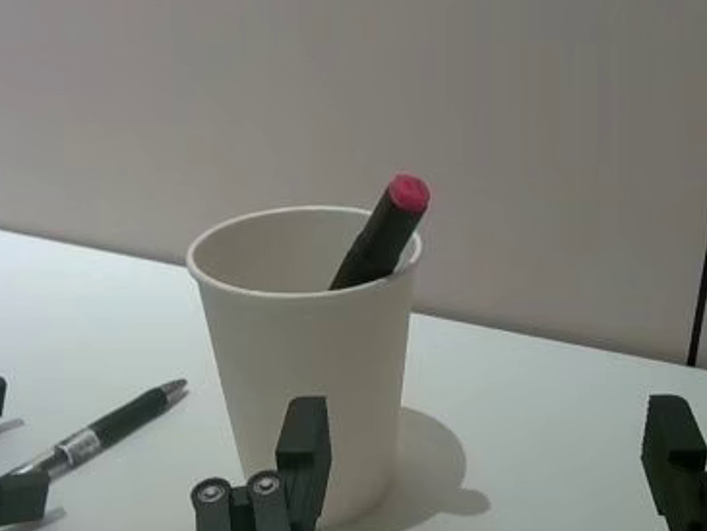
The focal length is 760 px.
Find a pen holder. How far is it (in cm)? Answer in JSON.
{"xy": [291, 338], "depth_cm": 26.3}
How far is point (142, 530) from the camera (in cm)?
30.8
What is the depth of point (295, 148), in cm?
47.7
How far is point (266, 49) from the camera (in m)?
0.457
